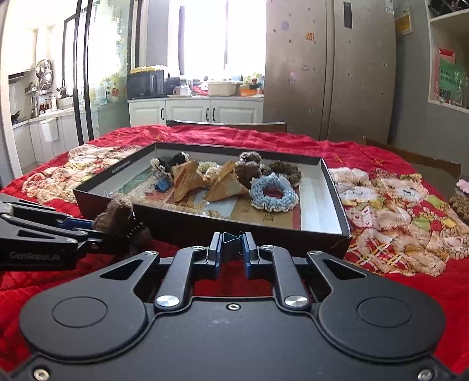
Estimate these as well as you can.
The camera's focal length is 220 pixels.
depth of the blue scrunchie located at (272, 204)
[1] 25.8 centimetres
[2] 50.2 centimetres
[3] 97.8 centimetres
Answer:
1
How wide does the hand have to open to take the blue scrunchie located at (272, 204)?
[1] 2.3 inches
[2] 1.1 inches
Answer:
1
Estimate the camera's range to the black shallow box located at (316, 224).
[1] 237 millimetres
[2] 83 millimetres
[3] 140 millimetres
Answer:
1
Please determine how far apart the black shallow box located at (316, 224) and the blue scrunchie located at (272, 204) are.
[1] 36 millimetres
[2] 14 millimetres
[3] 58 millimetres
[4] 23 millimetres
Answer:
3
